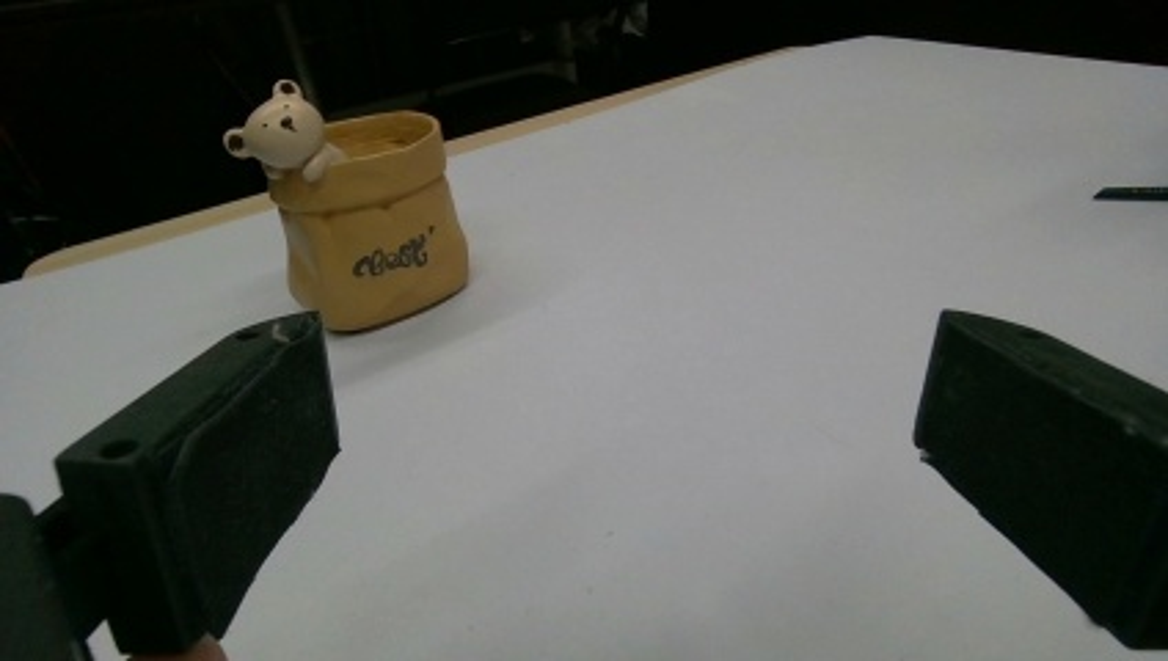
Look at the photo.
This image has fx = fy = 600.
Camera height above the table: 152 millimeters.
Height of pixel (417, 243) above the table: 36 millimeters.
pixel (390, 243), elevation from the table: 41 millimeters.
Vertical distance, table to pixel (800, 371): 0 millimeters.
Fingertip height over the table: 84 millimeters.
